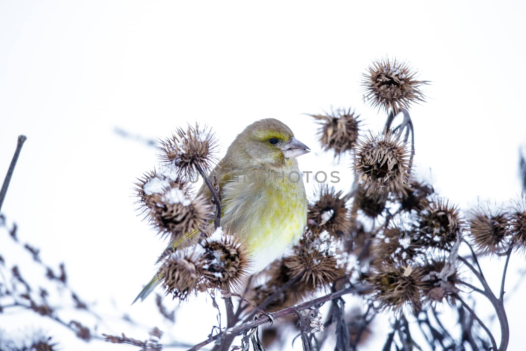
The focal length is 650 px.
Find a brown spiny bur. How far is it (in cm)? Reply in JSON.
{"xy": [382, 163], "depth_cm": 30.2}
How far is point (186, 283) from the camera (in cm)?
25.3
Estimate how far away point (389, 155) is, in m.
0.30
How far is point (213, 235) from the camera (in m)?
0.27
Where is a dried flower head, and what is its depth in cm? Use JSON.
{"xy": [391, 85], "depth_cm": 31.1}
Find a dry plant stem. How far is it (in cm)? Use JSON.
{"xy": [213, 196], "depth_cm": 27.3}
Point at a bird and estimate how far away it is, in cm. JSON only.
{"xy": [260, 192], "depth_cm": 38.3}
